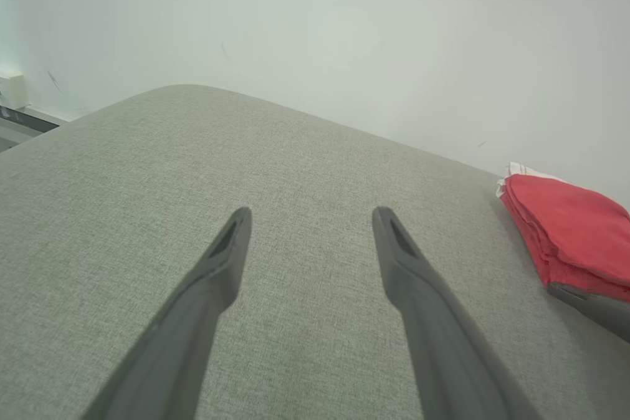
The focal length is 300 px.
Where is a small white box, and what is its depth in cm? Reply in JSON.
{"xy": [4, 81], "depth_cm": 71.7}
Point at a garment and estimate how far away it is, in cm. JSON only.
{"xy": [589, 247], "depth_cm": 25.8}
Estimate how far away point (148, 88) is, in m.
0.70
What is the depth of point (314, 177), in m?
0.32
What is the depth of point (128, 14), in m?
0.61
